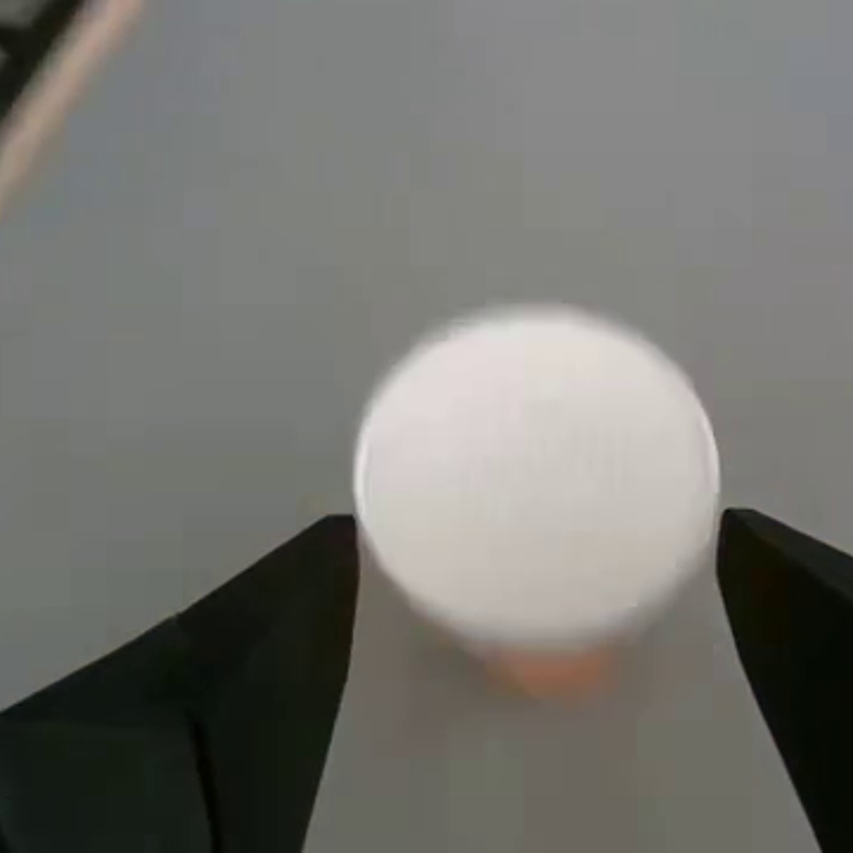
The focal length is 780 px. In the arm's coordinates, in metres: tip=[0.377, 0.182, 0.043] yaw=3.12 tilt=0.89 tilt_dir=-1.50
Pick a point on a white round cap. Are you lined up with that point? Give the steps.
White round cap: at (534, 484)
Going straight down, the gripper lands at: (563, 560)
Error right in the image: about -0.004 m
Error up in the image: about 0.008 m
Image right, in the arm's axes = (cos(yaw), sin(yaw)) = (cos(3.12), sin(3.12)) = (-1.000, 0.022)
Image up, in the arm's axes = (-sin(yaw), cos(yaw)) = (-0.022, -1.000)
Move = error right * image right + error up * image up = -0.004 * (-1.000, 0.022) + 0.008 * (-0.022, -1.000) = (0.004, -0.008) m
Target = tip + move = (0.377, 0.182) + (0.004, -0.008) = (0.381, 0.174) m
Length of the move = sqrt(0.004^2 + (-0.008)^2) = 0.009 m
Lined up (within 0.02 m)? 0.009 < 0.02, so yes
